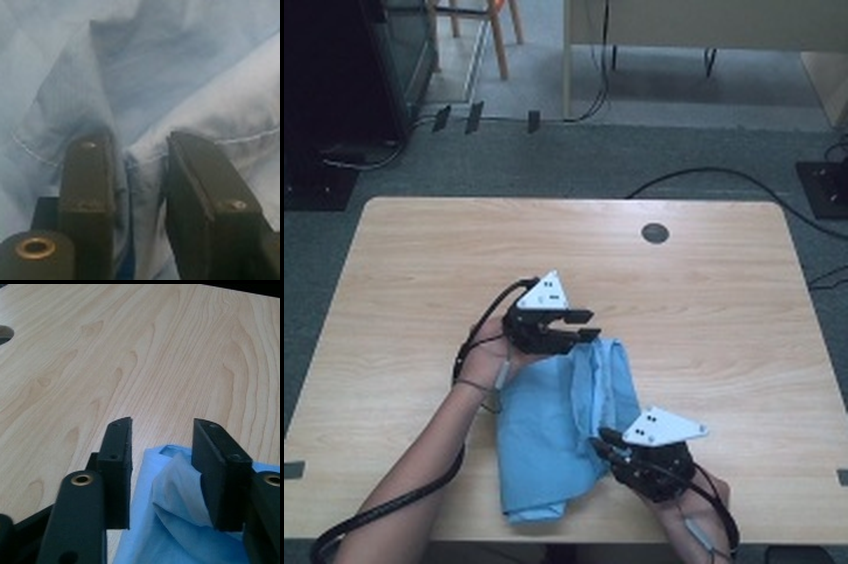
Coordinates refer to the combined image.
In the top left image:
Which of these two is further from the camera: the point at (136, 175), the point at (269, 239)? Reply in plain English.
The point at (136, 175) is further.
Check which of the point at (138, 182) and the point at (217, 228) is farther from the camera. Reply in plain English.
Probably the point at (138, 182).
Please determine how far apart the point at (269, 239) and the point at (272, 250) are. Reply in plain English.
Estimated: 3 millimetres.
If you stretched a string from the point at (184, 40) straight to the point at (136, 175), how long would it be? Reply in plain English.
roughly 49 millimetres
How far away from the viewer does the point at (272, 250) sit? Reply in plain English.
Roughly 69 millimetres from the viewpoint.
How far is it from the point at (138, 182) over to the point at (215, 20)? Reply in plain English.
~58 millimetres
